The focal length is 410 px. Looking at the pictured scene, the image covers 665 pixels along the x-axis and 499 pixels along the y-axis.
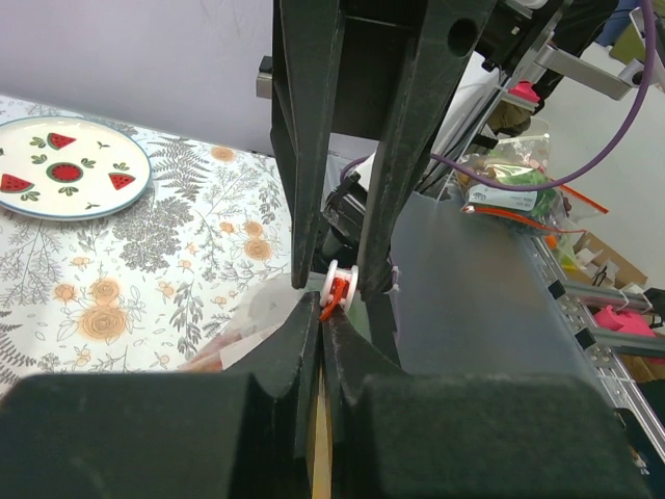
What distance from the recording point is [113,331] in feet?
1.408

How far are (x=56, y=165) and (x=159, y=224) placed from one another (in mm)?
156

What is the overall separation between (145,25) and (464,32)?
630mm

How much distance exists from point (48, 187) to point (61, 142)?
0.095 metres

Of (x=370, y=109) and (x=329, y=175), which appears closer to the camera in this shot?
(x=370, y=109)

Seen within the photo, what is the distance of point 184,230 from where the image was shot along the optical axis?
55.5cm

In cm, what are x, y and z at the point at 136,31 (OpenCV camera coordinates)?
(-27.9, -32.9, 59.9)

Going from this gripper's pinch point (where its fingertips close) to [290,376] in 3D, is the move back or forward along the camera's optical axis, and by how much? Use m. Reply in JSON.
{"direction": "back", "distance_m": 0.076}

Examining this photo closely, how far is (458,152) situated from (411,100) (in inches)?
27.89

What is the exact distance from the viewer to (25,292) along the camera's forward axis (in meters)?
0.422

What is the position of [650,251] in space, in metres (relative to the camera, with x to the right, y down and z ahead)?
(1.634, -0.012, 2.014)

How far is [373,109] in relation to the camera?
0.526 ft

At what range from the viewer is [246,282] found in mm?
535

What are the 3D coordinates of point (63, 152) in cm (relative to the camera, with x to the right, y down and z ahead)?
(-36.0, -14.0, 55.8)

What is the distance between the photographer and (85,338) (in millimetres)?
414

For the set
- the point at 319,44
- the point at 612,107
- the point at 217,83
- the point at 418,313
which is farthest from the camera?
the point at 612,107

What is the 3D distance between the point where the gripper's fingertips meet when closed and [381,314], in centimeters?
44.7

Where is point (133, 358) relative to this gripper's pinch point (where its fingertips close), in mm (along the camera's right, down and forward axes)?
(-196, 90, 269)

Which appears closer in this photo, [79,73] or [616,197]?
[79,73]

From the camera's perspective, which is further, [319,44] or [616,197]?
[616,197]

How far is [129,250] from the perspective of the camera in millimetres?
502

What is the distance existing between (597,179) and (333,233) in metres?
2.211

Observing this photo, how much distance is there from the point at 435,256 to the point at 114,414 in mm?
725

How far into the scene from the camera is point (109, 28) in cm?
59.2

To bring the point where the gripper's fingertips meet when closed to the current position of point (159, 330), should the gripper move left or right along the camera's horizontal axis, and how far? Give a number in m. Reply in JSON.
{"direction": "left", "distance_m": 0.181}

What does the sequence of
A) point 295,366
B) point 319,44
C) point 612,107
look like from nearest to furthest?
point 295,366, point 319,44, point 612,107

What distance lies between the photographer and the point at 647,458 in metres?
0.591
